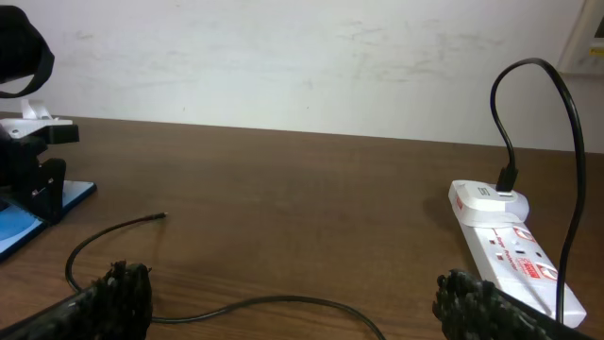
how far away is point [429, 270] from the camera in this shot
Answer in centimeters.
~31.6 cm.
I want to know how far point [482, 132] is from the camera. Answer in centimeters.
~58.3 cm.
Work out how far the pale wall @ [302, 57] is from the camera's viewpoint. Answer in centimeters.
~56.7 cm.
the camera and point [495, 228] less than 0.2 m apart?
No.
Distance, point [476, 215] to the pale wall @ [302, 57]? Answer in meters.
~0.396 m.
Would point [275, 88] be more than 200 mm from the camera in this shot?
Yes.
